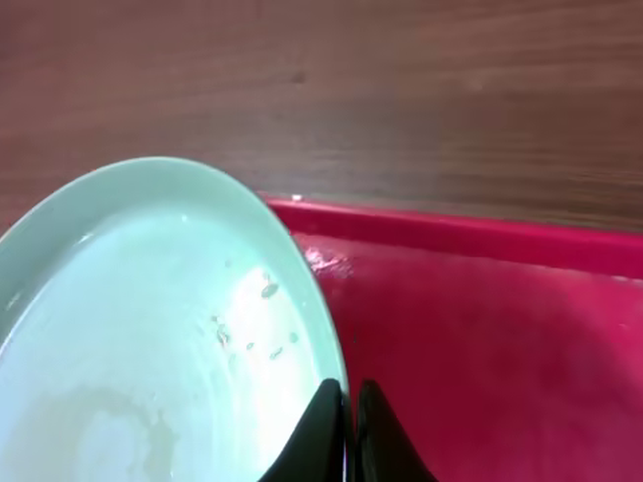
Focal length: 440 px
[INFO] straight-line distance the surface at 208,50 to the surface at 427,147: 17.3cm.
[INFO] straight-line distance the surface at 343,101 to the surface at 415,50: 4.4cm.
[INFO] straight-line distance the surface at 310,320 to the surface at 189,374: 3.7cm.
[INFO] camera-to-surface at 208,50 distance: 28.9cm.
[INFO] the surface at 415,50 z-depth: 21.4cm.
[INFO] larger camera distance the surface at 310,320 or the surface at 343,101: The surface at 343,101.
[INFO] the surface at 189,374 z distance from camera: 11.2cm.
